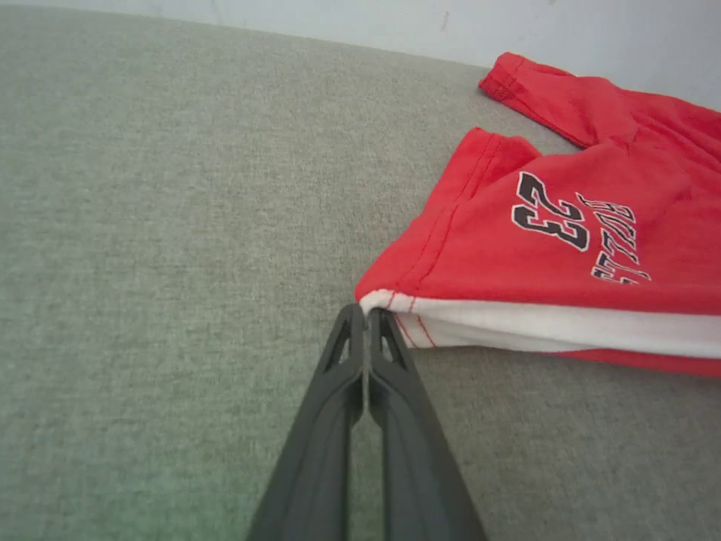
Query: Going by depth from the camera, is the garment at <650, 249> the nearer one relative to point <536, 49>? (Y/N)
Result: Y
Query: Going by depth from the camera, is point <541, 462> the nearer one relative to point <640, 39>? (Y/N)
Result: Y
Query: Going by depth from the camera, is point <145, 188> the nearer one relative to point <502, 420>? (Y/N)
Result: N
Query: Going by depth from the camera, is point <293, 121> the nearer one relative to point <331, 196>? (Y/N)
Result: N
Query: What is the true 3D distance from point <640, 39> to the garment at <650, 249> (m)? No need to be exact. Number only.
Result: 0.49
Query: Length of the straight line joining point <331, 196> and point <502, 420> (m)? No need to be exact. Number only.
Result: 0.11
